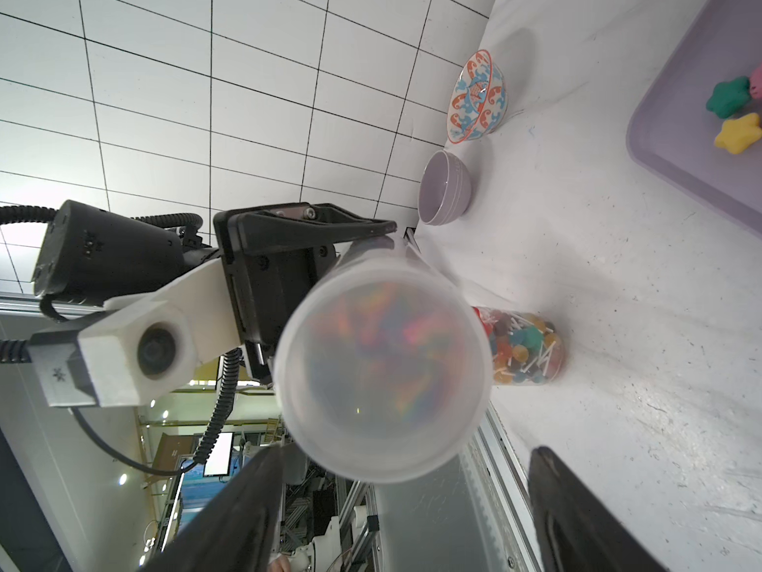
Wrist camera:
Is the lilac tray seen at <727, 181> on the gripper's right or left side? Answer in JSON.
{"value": "right"}
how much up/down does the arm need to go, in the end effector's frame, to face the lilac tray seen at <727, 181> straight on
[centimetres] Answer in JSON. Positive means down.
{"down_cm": -4.1}
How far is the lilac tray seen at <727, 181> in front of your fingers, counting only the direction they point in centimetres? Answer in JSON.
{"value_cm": 17.3}
